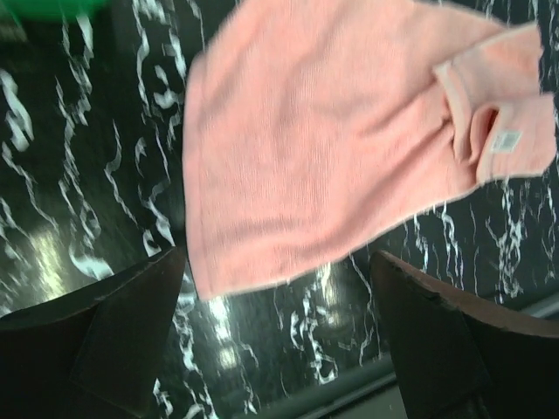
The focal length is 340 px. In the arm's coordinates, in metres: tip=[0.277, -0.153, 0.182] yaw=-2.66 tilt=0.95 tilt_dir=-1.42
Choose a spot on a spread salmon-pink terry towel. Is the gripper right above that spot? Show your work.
Spread salmon-pink terry towel: at (332, 131)
Going straight down, the gripper lands at: (199, 235)
Offset right in the image ≈ 0.133 m
Offset up in the image ≈ 0.108 m
Image right, in the arm's axes = (cos(yaw), sin(yaw)) = (cos(-2.66), sin(-2.66)) = (-0.886, -0.463)
Image up, in the arm's axes = (-sin(yaw), cos(yaw)) = (0.463, -0.886)
Move = offset right × image right + offset up × image up = 0.133 × (-0.886, -0.463) + 0.108 × (0.463, -0.886) = (-0.068, -0.157) m
New position = tip + move = (0.277, -0.153) + (-0.068, -0.157) = (0.209, -0.310) m
Length of the move = √((-0.068)² + (-0.157)²) = 0.171 m
Lined up (within 0.02 m)? 0.171 ≥ 0.02, so no
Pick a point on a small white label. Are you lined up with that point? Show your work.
Small white label: at (506, 140)
Going straight down, the gripper lands at: (199, 235)
Offset right in the image ≈ 0.376 m
Offset up in the image ≈ 0.119 m
Image right, in the arm's axes = (cos(yaw), sin(yaw)) = (cos(-2.66), sin(-2.66)) = (-0.886, -0.463)
Image up, in the arm's axes = (-sin(yaw), cos(yaw)) = (0.463, -0.886)
Move = offset right × image right + offset up × image up = 0.376 × (-0.886, -0.463) + 0.119 × (0.463, -0.886) = (-0.278, -0.280) m
New position = tip + move = (0.277, -0.153) + (-0.278, -0.280) = (-0.001, -0.433) m
Length of the move = √((-0.278)² + (-0.280)²) = 0.395 m
Lined up (within 0.02 m)? 0.395 ≥ 0.02, so no
